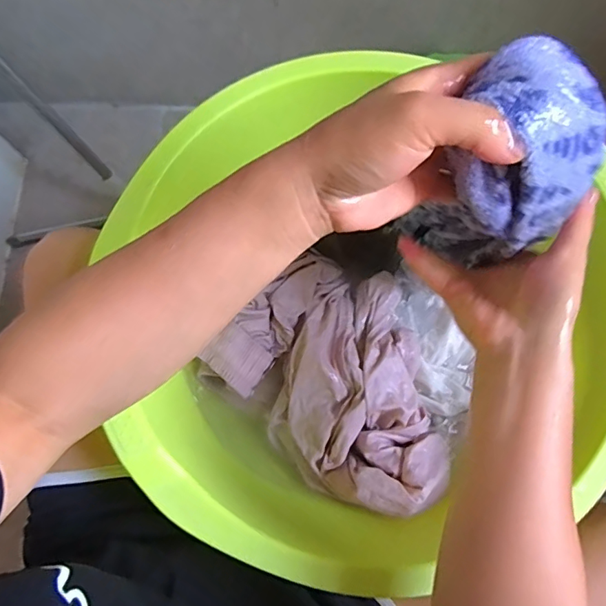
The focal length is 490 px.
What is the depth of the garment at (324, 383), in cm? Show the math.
Endpoints: (257, 294), (445, 491)
Actual size ≈ 26.0 cm
Apparent size = √((445 - 257)² + (491 - 294)²) = 272 px
Depth = focal length · actual size / apparent size = 490 · 26.0 / 272 = 46.8 cm
